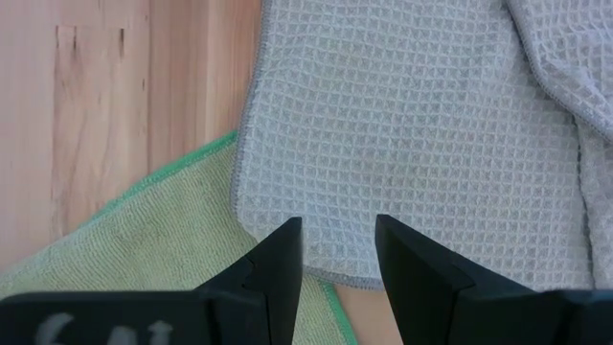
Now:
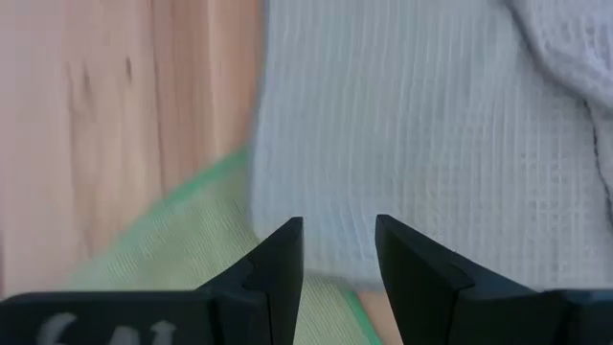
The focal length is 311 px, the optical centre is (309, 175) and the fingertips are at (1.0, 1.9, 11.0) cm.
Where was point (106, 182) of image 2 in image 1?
[89, 155]
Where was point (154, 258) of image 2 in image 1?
[132, 238]
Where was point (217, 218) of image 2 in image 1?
[200, 199]
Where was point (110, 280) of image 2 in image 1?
[83, 260]
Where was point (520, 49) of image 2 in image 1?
[517, 59]
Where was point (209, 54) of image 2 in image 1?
[207, 33]
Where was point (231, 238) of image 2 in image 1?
[213, 221]
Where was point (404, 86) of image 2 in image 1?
[401, 85]
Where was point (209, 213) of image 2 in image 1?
[192, 194]
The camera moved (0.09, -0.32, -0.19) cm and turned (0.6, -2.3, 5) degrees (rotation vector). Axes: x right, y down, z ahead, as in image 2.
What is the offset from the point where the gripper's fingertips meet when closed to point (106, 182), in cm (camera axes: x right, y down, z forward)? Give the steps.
Match in image 1: (89, 155)
Lens distortion: small
With the camera's turn undone = (89, 155) rotated by (-0.6, 2.3, -5) degrees = (107, 177)
Disparity in y = 177 - 182 = -5 px, too small to triangulate
Depth: about 18.5 cm
Right of the camera = (x - centre x) * depth / focal length = (106 - 309) * 18.5 / 311 = -12.1 cm
Down from the camera = (y - centre y) * depth / focal length = (182 - 175) * 18.5 / 311 = 0.4 cm
Offset = (right, down, depth) - fingertips = (-12.1, 0.4, 18.5) - (1.0, 1.9, 11.0) = (-13.1, -1.5, 7.5) cm
Between the fingers? no
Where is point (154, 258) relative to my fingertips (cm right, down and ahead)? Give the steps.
Match in image 1: (132, 238)
Lens distortion: small
With the camera's turn undone = (132, 238) rotated by (-0.6, 2.3, -5) degrees = (154, 254)
Disparity in y = 254 - 258 = -4 px, too small to triangulate
Depth: about 17.9 cm
Right of the camera = (x - centre x) * depth / focal length = (154 - 309) * 17.9 / 311 = -8.9 cm
Down from the camera = (y - centre y) * depth / focal length = (258 - 175) * 17.9 / 311 = 4.8 cm
Offset = (right, down, depth) - fingertips = (-8.9, 4.8, 17.9) - (1.0, 1.9, 11.0) = (-9.9, 2.9, 6.9) cm
Between the fingers? no
